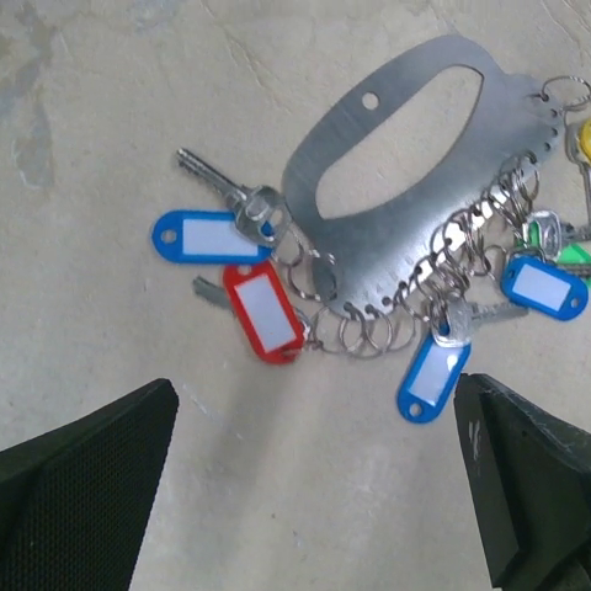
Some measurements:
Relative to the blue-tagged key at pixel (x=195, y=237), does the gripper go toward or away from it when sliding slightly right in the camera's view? away from
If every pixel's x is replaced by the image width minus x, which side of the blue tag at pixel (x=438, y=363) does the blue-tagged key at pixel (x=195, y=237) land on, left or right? right
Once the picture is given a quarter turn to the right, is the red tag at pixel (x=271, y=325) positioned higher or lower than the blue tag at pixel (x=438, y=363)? higher
